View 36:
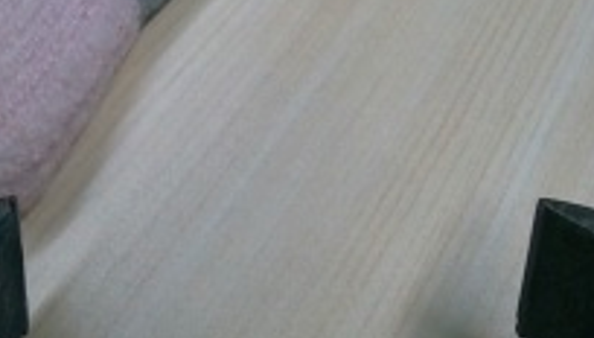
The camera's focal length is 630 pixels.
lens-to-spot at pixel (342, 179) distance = 12 cm
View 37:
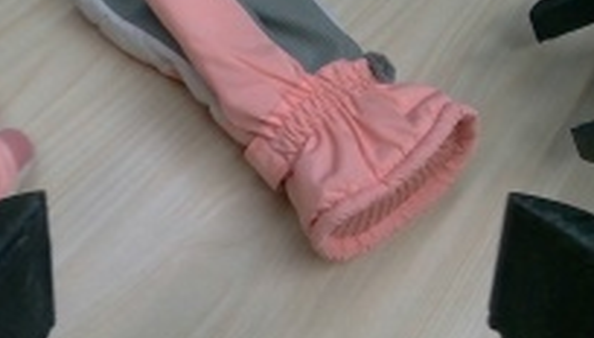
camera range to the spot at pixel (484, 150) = 33 cm
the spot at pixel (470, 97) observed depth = 35 cm
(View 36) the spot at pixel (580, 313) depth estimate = 8 cm
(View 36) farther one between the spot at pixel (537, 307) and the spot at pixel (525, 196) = The spot at pixel (525, 196)
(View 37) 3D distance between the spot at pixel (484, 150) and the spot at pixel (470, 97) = 3 cm
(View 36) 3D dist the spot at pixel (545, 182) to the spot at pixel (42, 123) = 10 cm
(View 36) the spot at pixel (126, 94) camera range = 13 cm
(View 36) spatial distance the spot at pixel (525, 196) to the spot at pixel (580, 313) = 5 cm
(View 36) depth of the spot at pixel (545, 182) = 13 cm
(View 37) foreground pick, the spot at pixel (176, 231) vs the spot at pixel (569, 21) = The spot at pixel (176, 231)
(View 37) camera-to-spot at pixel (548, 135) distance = 35 cm
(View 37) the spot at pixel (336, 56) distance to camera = 29 cm
